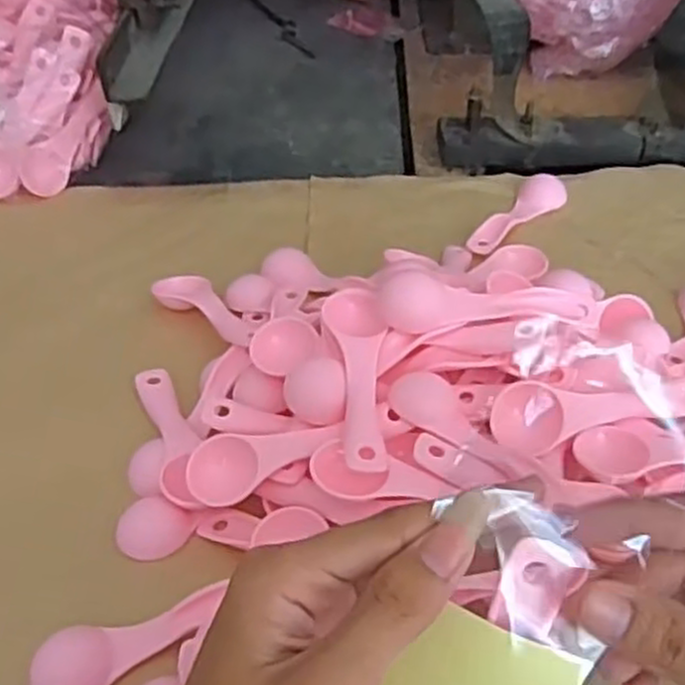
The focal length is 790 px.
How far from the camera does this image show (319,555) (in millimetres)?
220

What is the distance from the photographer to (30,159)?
0.62 m

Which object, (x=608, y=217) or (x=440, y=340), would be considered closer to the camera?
(x=440, y=340)

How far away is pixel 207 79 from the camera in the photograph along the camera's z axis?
30.58 inches

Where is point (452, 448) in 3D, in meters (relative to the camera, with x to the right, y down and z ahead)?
(0.051, 0.050, 0.361)

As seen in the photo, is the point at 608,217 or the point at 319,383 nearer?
the point at 319,383

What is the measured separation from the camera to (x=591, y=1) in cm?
68.8

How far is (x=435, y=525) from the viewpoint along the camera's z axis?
21.7cm

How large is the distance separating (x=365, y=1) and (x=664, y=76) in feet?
1.40

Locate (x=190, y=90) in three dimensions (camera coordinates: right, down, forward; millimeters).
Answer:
(-136, -224, 758)

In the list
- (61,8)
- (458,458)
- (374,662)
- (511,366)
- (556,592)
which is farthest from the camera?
(61,8)

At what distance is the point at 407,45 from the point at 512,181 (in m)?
0.31

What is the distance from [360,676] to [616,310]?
313mm

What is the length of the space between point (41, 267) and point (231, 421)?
23.1 centimetres

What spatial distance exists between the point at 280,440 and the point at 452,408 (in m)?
0.09

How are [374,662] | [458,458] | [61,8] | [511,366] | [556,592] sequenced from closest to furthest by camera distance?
[374,662] < [556,592] < [458,458] < [511,366] < [61,8]

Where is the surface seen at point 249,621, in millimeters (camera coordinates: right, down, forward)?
(-25, 77, 211)

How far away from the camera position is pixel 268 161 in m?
0.67

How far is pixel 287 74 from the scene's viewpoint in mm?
790

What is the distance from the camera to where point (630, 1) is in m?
0.69

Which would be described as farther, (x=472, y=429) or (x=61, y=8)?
(x=61, y=8)

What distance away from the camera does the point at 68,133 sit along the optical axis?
63.6 centimetres

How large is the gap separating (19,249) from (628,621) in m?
0.50
